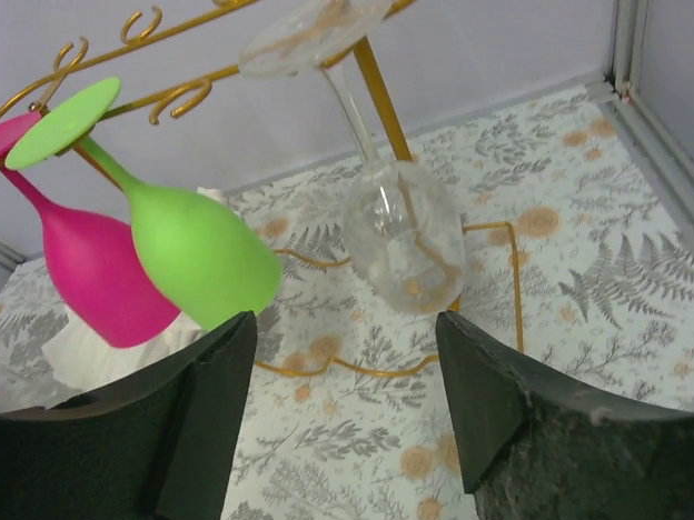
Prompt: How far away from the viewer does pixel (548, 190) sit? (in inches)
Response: 20.1in

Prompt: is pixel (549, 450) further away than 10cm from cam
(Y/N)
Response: N

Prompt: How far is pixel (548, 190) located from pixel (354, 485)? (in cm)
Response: 38.7cm

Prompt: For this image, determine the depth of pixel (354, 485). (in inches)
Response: 15.4in

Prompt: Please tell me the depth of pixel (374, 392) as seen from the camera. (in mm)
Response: 439mm

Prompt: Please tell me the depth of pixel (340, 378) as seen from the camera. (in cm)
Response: 46.4cm

